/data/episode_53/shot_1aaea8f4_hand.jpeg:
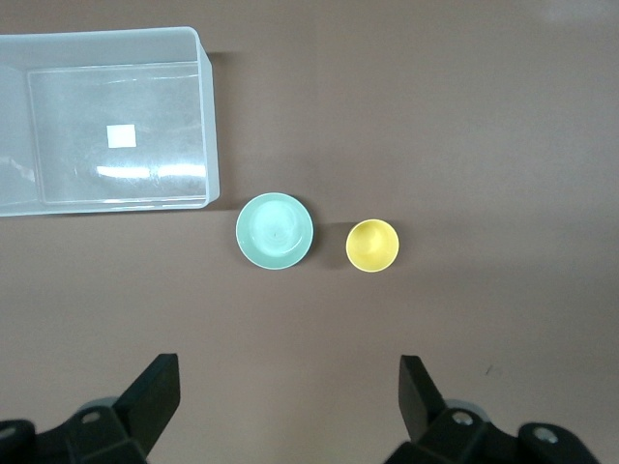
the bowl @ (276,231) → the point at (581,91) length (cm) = 54.2
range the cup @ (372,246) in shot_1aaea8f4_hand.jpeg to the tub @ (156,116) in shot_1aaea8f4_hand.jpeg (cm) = 40.9
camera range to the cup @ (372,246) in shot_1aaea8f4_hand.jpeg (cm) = 60.7
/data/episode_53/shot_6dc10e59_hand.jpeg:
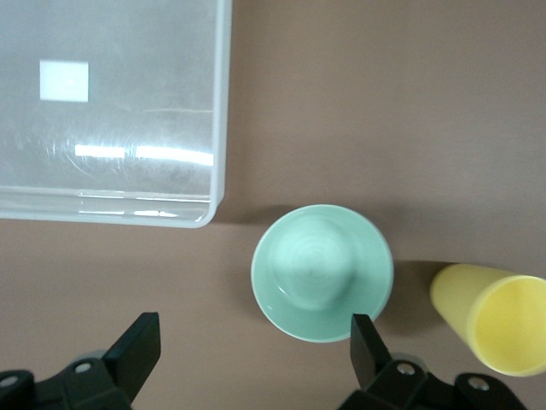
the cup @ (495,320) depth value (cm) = 30.4
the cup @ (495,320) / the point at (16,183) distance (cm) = 47.4
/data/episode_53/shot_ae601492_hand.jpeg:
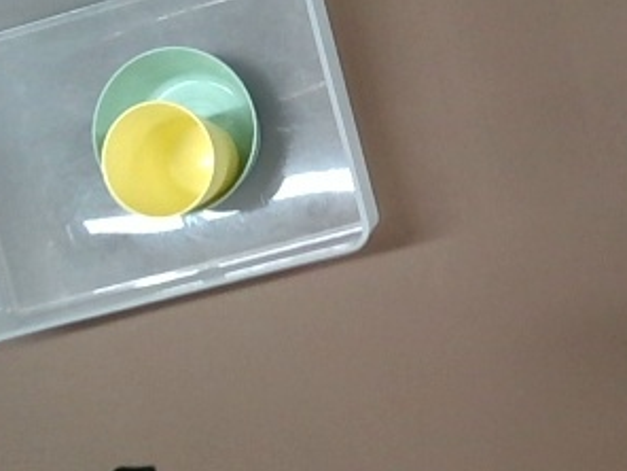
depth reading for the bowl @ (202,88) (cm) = 64.2
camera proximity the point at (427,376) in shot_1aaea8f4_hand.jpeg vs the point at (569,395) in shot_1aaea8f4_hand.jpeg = point at (427,376) in shot_1aaea8f4_hand.jpeg
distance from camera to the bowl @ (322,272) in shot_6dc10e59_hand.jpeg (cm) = 32.6
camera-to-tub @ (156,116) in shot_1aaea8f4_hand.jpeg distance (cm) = 60.4
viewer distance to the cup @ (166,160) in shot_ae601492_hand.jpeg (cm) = 60.3
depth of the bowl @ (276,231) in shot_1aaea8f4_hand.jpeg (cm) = 62.5
